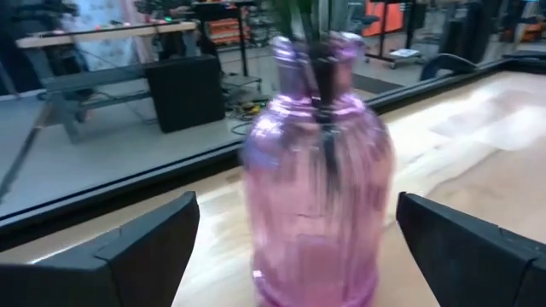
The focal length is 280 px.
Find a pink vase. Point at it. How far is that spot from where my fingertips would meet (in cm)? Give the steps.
Where the fingertips would meet: at (301, 204), depth ≈ 11.0 cm
Pink vase: at (316, 171), depth ≈ 9.3 cm
Ahead = object depth − fingertip depth = 9.3 − 11.0 = -1.7 cm
Right of the fingertips ≈ 0.4 cm
Down from the fingertips ≈ -1.4 cm
Straight-line distance = √(ahead² + right² + down²) = √((-1.7)² + 0.4² + (-1.4)²) = 2.2 cm
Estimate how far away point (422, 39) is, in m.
4.353
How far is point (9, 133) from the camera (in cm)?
264.0
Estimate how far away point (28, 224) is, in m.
0.197
